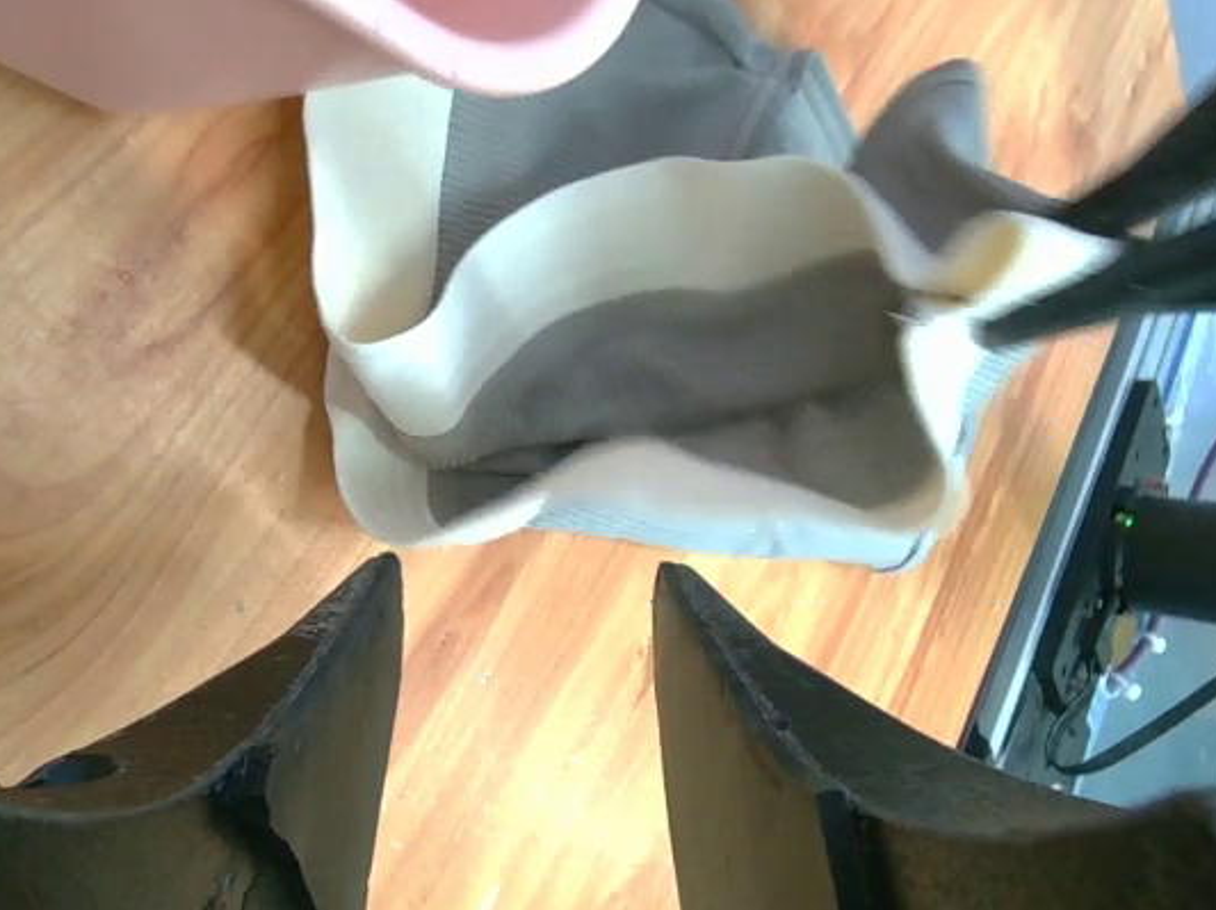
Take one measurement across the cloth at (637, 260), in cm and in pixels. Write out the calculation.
True span ≈ 12.3 cm
Edge pixels: (314, 247), (1064, 279)
Apparent span = √((1064 − 314)² + (279 − 247)²) = 751 px
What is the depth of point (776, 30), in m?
0.28
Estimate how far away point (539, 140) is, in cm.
21.4
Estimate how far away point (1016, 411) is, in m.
0.43
